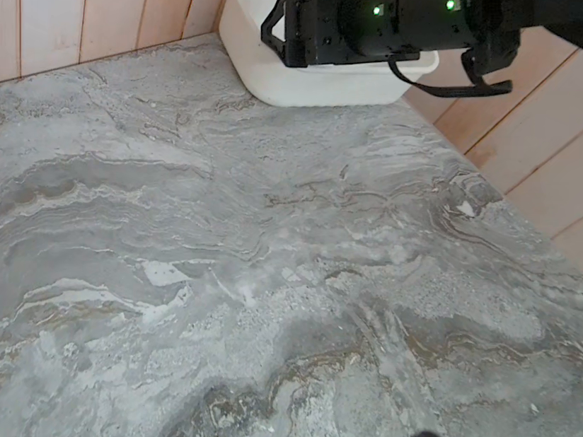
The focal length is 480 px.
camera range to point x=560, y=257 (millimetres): 595
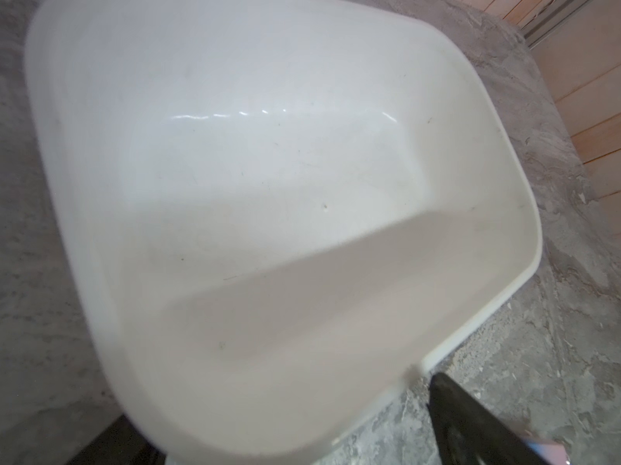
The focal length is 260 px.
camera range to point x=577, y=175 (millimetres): 436
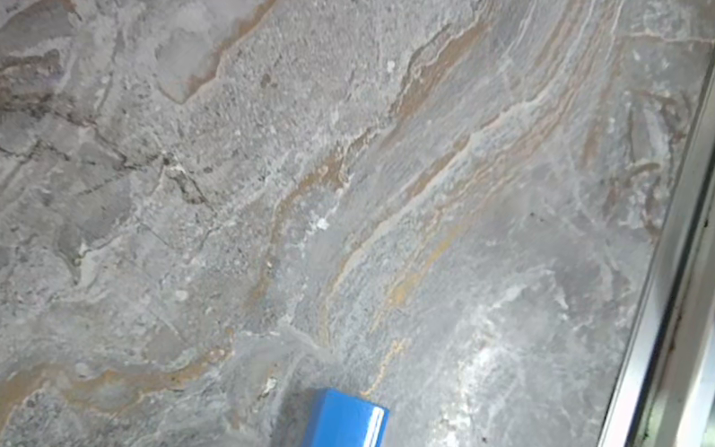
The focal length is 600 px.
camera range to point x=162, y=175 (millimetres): 180
